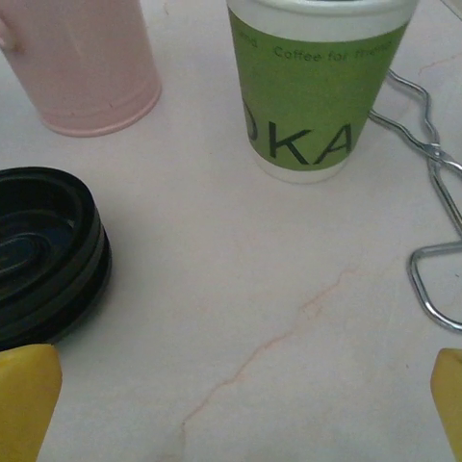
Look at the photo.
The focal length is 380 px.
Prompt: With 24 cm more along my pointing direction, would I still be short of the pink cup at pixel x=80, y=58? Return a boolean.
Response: False

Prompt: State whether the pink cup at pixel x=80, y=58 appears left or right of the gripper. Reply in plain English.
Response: The pink cup at pixel x=80, y=58? left.

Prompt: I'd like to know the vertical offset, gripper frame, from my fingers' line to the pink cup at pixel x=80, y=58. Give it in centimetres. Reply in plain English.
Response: Go 6.4 cm up.

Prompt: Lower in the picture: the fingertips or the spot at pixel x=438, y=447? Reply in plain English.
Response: The spot at pixel x=438, y=447 is lower in the picture.

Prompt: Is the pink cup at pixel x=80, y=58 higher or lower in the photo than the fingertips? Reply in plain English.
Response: In the photo, the pink cup at pixel x=80, y=58 appears higher than the fingertips.

